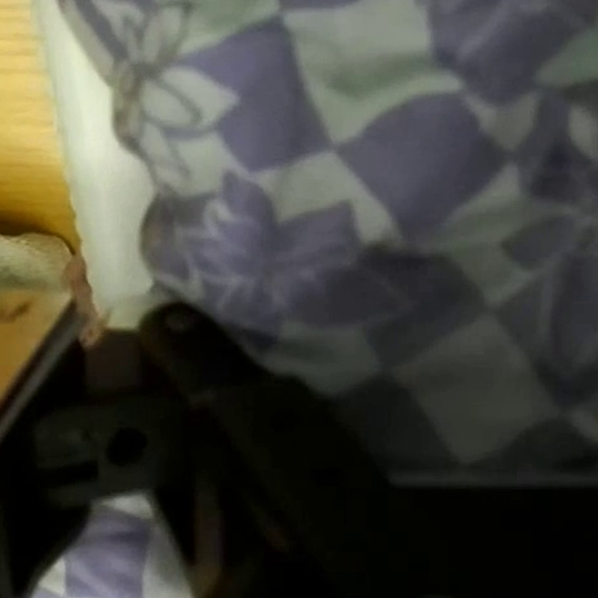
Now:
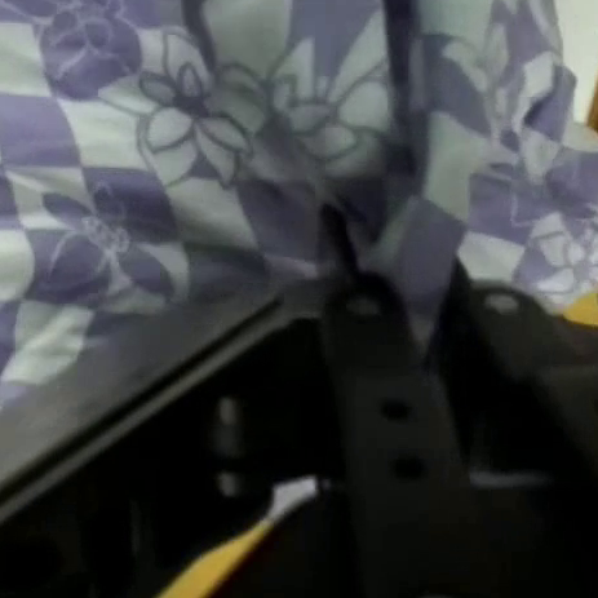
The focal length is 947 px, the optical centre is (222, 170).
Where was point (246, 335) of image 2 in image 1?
moved
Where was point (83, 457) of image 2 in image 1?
on the gripper
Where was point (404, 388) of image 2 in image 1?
on the gripper
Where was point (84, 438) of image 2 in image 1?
on the gripper
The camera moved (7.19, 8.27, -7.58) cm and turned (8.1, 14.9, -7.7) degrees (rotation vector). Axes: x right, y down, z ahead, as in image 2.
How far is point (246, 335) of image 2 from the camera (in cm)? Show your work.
Match in image 1: it moved, so can't triangulate
Depth by eye ≈ 12.2 cm
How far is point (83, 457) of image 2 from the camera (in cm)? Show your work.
Match in image 1: it moves with the camera, so can't triangulate
Depth by eye ≈ 9.8 cm
